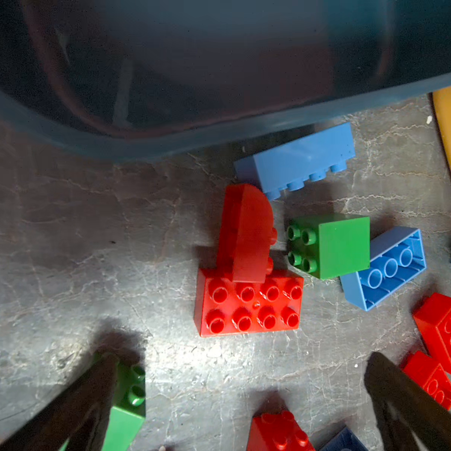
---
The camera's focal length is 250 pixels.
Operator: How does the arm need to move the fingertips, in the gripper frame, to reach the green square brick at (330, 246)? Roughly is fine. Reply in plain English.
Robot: About 5 centimetres to the right, 1 centimetre up and 7 centimetres forward.
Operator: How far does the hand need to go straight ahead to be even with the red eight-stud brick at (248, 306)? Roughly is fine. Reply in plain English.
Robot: Around 5 centimetres forward.
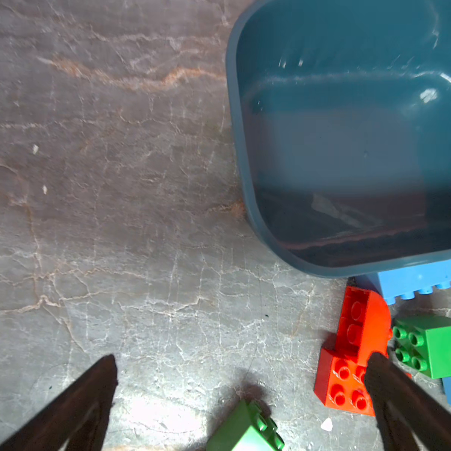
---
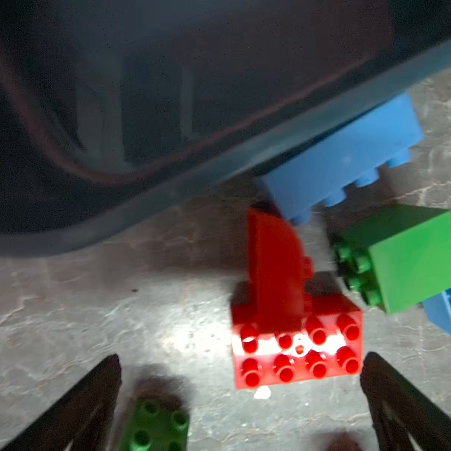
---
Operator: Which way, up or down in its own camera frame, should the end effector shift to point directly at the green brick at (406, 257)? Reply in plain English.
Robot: Up from the camera's view.
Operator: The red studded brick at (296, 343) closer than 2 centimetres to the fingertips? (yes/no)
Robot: No
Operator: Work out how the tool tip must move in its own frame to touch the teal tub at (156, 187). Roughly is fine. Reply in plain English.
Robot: Estimate: 2 centimetres to the left, 7 centimetres up and 1 centimetre back.
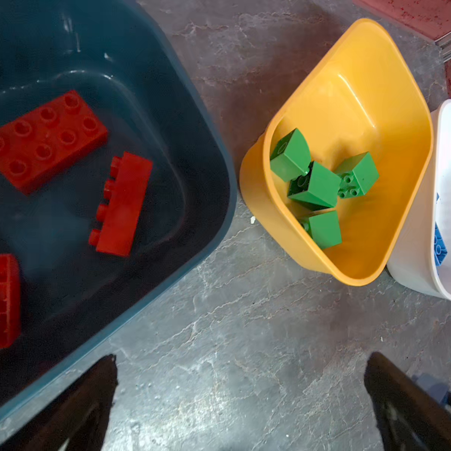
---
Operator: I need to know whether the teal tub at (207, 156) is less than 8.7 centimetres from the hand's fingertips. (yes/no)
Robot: No
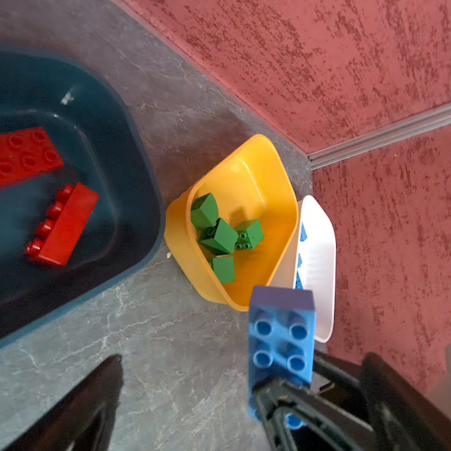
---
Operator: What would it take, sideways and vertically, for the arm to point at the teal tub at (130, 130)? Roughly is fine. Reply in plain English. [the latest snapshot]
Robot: Just 10 centimetres to the left and 6 centimetres up.
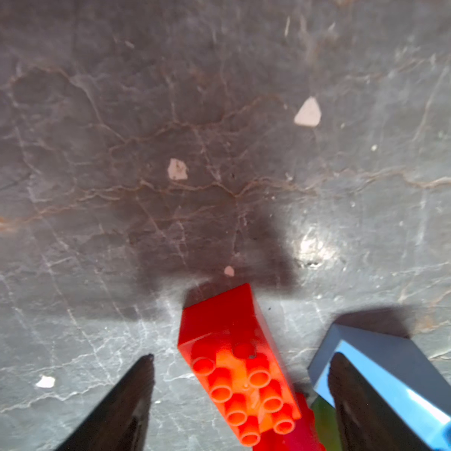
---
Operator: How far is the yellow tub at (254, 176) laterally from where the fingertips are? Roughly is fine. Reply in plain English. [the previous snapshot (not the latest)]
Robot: Just about 3 centimetres to the right.
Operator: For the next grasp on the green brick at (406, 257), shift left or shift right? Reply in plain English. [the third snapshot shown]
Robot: Pretty sure it's right.
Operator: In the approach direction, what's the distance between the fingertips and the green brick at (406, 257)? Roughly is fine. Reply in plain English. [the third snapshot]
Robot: The green brick at (406, 257): 3 centimetres.
